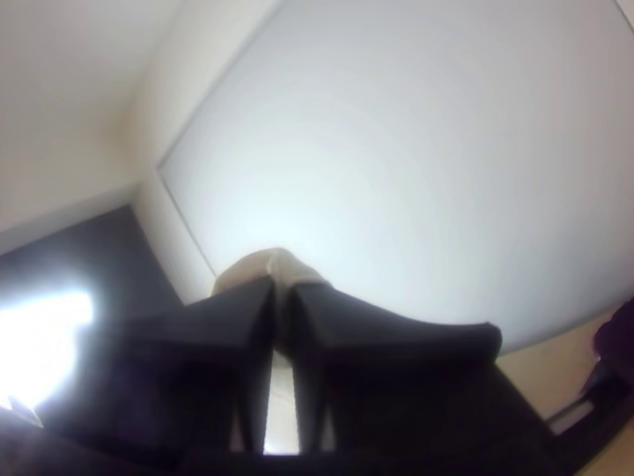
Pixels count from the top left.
1. Tell me the distance between the spot at (x=115, y=288) and the spot at (x=62, y=51). In m, please. Tell me briefly.
About 1.336 metres apart.
2. what's the real distance the spot at (x=445, y=248) to the spot at (x=423, y=83)
In m, please. Answer in a sentence.
The distance is about 0.439 metres.
3. How far back from the lens is the spot at (x=115, y=288), in m? Answer in a sentence.
The spot at (x=115, y=288) sits about 1.499 metres away.
4. Is the separation between the spot at (x=423, y=83) and the camera under 0.3 metres?
Nope.
5. Tell me how far into the scene the spot at (x=357, y=154) sits, measured from the camera. In m, please. Tell me briefly.
0.818 metres from the camera.
6. Tell me how far into the scene the spot at (x=156, y=90) sits, measured from the camera. In m, please. Answer in a sentence.
I'd say 1.143 metres.
